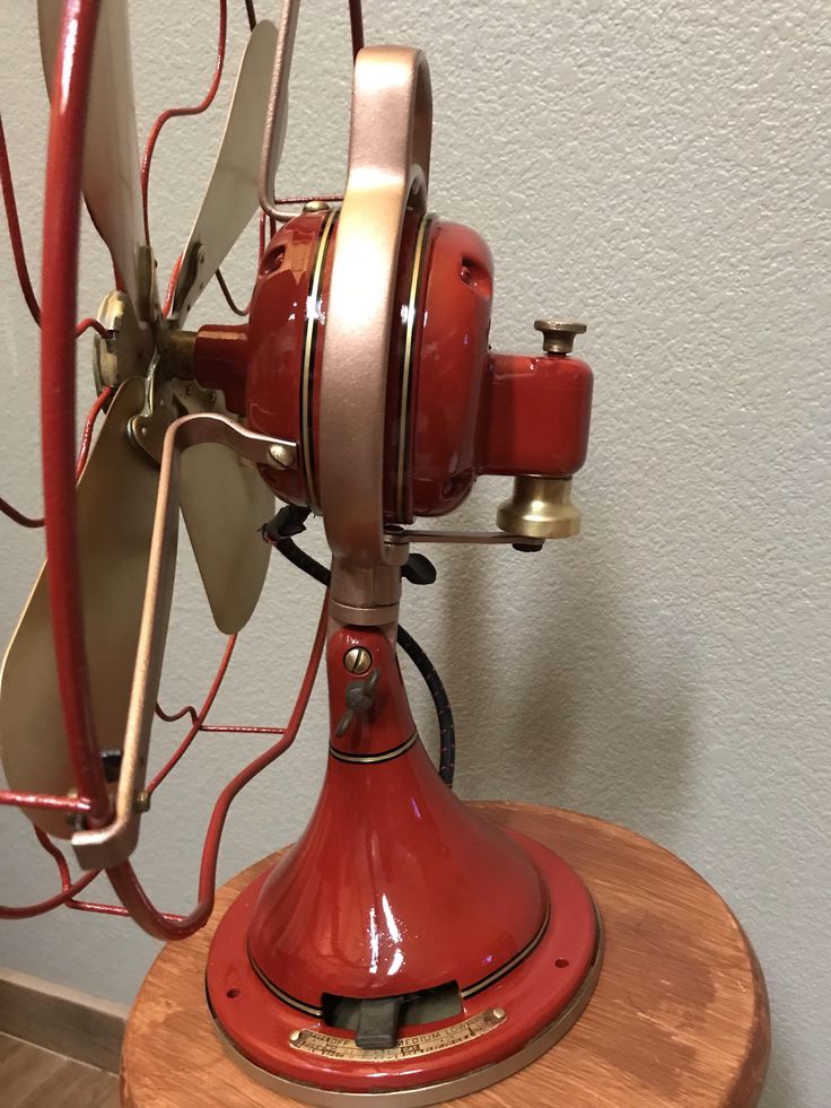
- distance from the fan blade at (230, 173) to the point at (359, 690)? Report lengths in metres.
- Around 0.241 metres
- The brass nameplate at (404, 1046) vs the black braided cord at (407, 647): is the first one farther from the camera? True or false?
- False
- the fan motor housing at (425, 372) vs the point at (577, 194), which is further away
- The point at (577, 194)
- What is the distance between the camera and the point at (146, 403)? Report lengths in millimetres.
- Around 596 millimetres
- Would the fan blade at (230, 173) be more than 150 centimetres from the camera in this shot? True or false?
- False
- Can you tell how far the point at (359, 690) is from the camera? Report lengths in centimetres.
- Around 63.9 centimetres
